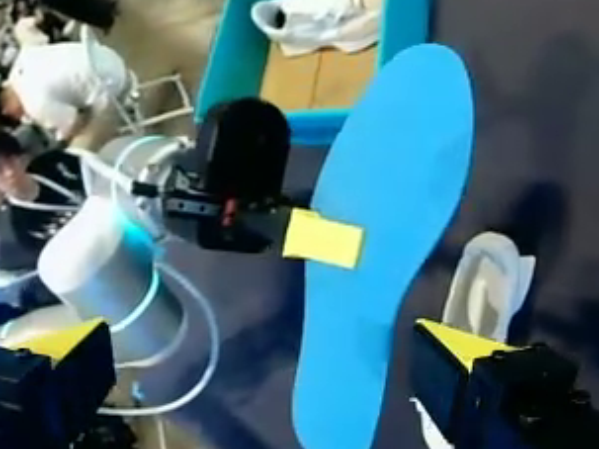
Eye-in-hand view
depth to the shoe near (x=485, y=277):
48.0 cm
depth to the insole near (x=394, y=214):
20.8 cm
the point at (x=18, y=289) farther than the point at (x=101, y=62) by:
73.8 cm
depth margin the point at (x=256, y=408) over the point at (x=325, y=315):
47.7 cm
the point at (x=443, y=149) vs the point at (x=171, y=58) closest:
the point at (x=443, y=149)
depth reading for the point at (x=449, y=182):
19.3 cm
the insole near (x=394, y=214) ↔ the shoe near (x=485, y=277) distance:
33.5 cm
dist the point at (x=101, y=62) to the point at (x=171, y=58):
82.8 cm
